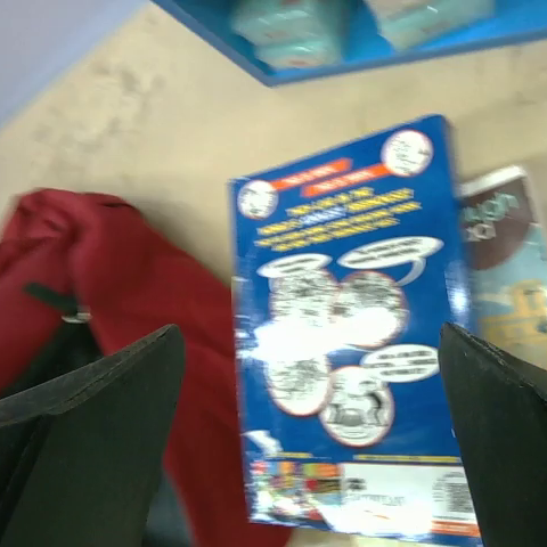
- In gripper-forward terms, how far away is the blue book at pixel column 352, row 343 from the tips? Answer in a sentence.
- Projected onto the approach axis, the distance from the fingertips to the blue book at pixel column 352, row 343 comes to 3.8 cm.
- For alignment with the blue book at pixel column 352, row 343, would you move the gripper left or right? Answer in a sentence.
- The side of the gripper that the blue book at pixel column 352, row 343 is on is the right.
